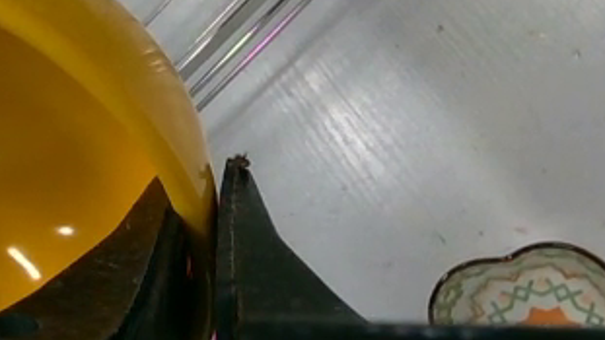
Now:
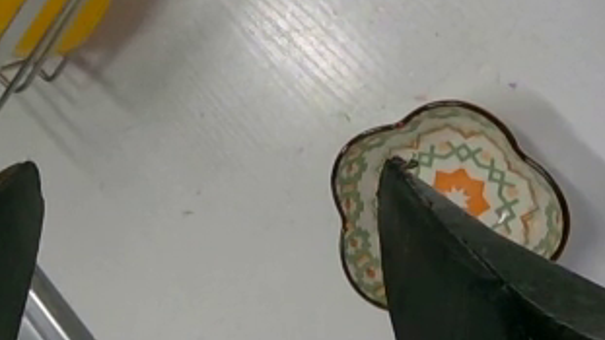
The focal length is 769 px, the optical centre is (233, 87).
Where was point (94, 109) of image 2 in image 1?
hidden
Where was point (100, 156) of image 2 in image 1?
hidden
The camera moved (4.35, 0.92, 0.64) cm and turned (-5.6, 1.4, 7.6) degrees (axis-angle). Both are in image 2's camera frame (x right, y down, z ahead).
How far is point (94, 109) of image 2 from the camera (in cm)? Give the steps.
In image 1: hidden, so can't triangulate
Depth by eye ≈ 44.4 cm
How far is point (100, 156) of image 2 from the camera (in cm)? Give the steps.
In image 1: hidden, so can't triangulate
Depth by eye ≈ 44.6 cm
